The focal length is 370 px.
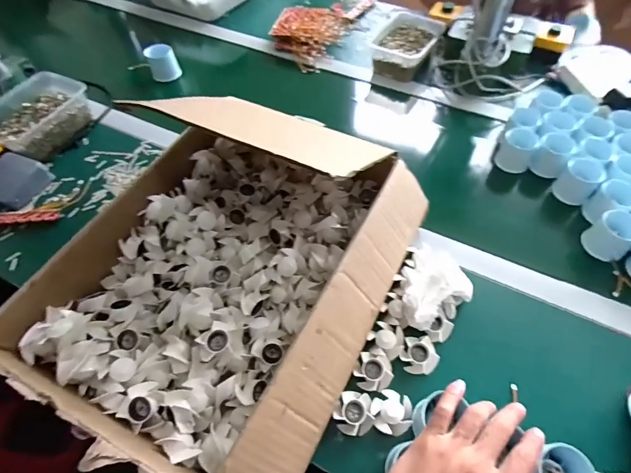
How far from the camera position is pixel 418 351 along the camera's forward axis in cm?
43.4

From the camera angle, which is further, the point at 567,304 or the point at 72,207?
the point at 72,207

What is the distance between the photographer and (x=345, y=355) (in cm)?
38.2

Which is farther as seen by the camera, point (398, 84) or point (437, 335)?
point (398, 84)

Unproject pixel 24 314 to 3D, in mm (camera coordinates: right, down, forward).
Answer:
(-302, 81, 406)

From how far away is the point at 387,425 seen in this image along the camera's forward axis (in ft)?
1.289

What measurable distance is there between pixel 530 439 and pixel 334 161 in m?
0.416

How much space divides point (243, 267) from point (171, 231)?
4.08 inches

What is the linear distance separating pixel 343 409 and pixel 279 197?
290mm

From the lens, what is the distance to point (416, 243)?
1.682ft

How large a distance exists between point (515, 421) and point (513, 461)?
0.042 metres

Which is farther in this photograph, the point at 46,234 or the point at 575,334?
the point at 46,234

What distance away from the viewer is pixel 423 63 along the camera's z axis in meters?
0.733

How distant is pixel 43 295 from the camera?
419 millimetres

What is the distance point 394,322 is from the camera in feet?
1.497

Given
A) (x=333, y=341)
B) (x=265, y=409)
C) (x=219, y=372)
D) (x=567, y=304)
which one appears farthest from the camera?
(x=567, y=304)

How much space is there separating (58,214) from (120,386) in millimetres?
341

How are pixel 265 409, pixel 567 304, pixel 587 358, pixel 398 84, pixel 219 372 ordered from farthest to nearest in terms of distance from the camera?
1. pixel 398 84
2. pixel 567 304
3. pixel 587 358
4. pixel 219 372
5. pixel 265 409

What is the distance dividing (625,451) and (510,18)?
79.3 centimetres

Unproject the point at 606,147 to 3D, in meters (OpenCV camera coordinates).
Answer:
(0.474, -0.145, 0.568)

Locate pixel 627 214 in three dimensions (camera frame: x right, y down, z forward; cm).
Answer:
(43.8, -3.1, 48.7)

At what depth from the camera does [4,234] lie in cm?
60.4

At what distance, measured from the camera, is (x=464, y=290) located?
45.0cm
